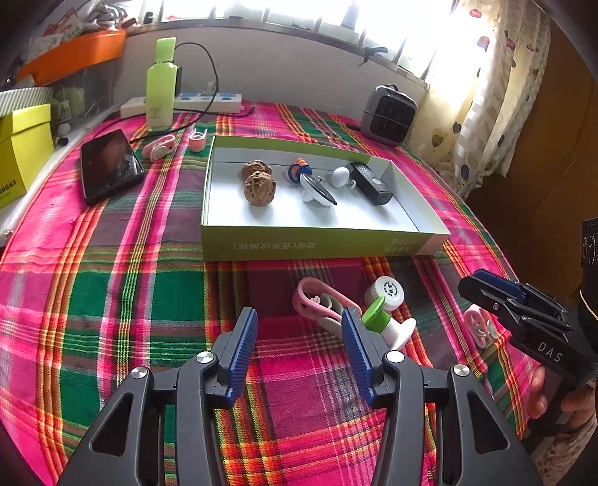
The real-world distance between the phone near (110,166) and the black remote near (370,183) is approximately thirty-one centimetres.
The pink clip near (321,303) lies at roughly fifteen centimetres from the camera.
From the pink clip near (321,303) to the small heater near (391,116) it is forty-six centimetres.
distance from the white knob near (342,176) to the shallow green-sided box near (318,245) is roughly twelve centimetres
